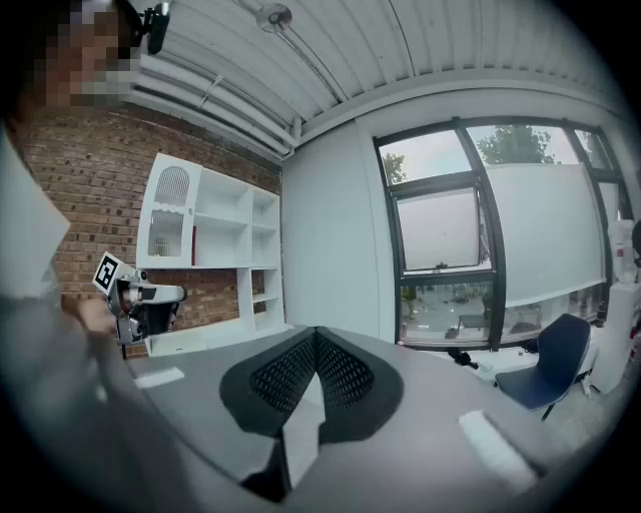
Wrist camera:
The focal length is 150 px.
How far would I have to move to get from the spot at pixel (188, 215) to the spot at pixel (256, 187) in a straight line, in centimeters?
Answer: 59.5 centimeters
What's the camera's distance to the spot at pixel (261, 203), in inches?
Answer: 54.1 inches
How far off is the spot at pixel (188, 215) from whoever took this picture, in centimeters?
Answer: 69.7 centimeters
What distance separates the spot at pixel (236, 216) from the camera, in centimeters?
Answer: 114.9 centimeters
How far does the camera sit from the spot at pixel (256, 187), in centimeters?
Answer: 113.8 centimeters
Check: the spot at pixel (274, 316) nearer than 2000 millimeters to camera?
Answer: Yes
